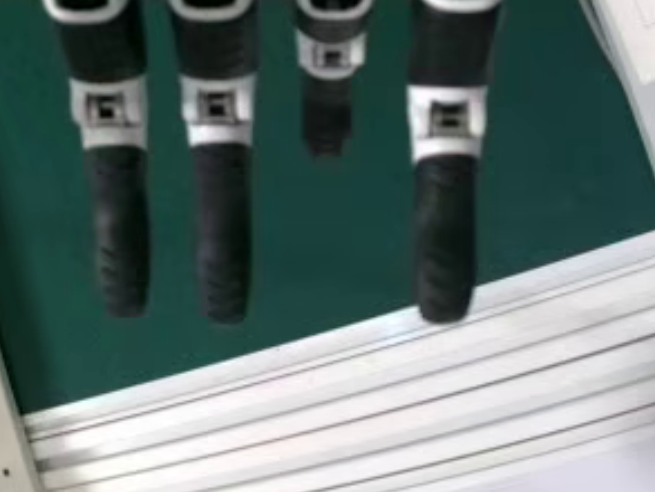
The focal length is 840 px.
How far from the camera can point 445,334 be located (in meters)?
0.482

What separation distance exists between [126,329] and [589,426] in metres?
0.295

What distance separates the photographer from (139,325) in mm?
541

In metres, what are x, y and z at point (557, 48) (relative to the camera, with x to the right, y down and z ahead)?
(0.131, -0.110, 0.459)

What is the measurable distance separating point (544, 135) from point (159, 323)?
26.6 cm

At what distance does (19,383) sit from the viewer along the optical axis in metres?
0.568

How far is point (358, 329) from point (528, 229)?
0.376 feet

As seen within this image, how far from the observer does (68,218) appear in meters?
0.555

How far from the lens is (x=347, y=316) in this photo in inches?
19.67

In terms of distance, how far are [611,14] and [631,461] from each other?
0.800 feet

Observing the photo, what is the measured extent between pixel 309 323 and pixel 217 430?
0.094 metres

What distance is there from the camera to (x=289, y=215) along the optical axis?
0.508 meters

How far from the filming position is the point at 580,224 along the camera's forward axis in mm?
460

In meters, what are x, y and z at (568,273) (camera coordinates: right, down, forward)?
(0.135, 0.016, 0.462)

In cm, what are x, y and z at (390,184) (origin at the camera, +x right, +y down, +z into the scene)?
(3.7, -3.6, 49.1)

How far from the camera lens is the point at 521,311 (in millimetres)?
470

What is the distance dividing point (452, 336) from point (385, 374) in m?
0.046

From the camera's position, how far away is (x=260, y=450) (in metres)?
0.518
